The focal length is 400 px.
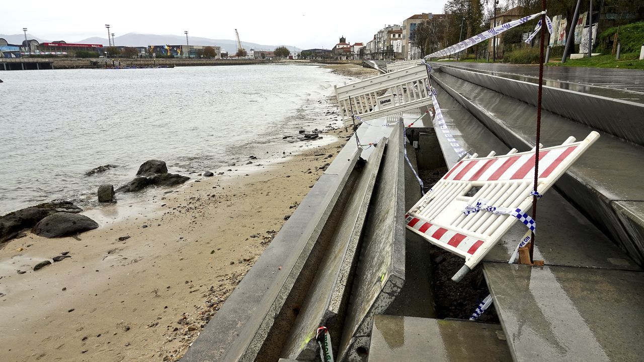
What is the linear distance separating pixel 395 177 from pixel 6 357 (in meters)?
4.41

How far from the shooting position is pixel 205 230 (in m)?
6.78

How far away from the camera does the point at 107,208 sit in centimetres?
905

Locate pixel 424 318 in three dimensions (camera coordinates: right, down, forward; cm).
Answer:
(59, 79, 228)

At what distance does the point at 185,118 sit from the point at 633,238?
26377 mm

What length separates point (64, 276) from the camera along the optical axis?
224 inches

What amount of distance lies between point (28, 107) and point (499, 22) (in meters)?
67.5

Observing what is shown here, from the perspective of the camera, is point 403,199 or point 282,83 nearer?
point 403,199

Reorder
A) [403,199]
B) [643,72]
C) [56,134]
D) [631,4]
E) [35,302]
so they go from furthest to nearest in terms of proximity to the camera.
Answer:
[631,4], [56,134], [643,72], [35,302], [403,199]

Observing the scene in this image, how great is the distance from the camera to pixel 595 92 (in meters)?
5.29

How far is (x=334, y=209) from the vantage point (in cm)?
466

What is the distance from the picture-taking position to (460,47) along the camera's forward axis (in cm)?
673

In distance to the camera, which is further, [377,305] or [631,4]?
[631,4]

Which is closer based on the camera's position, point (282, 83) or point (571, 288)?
point (571, 288)

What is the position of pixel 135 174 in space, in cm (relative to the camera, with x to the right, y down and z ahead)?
(-585, -21, 1241)

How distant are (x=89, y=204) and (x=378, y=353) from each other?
31.3 ft

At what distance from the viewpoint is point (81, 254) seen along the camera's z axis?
6.46 m

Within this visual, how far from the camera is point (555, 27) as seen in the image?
106 ft

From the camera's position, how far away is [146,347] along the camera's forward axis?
12.1 feet

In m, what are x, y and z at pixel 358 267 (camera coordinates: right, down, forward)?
(0.30, 0.69, 3.16)

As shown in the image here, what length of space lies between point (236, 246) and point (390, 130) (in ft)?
15.2

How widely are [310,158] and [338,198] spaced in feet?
21.2

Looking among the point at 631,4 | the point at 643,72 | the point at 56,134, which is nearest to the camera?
the point at 643,72
